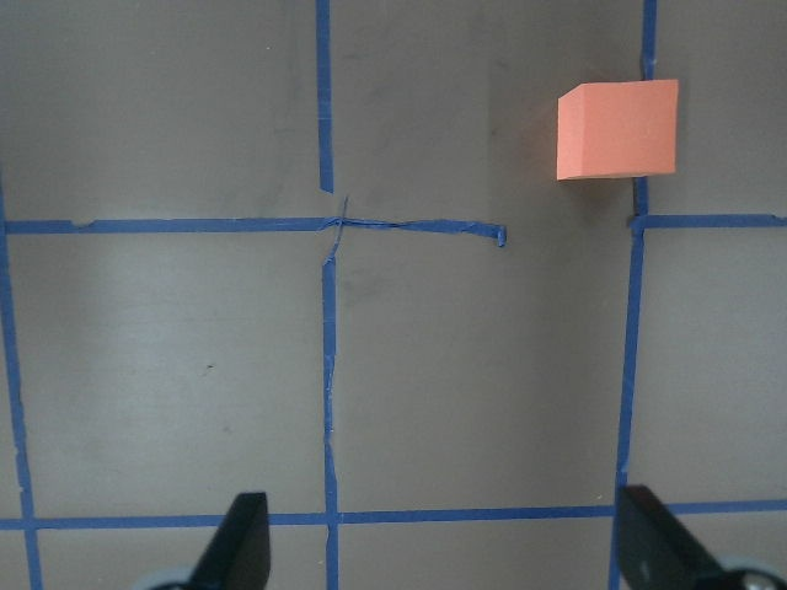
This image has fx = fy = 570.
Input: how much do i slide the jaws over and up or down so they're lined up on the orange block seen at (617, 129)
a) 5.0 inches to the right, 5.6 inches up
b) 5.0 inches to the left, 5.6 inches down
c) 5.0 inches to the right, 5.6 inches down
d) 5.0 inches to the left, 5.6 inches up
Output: a
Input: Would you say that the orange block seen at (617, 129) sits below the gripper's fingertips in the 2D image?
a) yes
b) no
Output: b
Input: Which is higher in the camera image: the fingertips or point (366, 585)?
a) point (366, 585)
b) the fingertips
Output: b
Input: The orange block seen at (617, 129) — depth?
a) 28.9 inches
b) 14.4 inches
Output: b
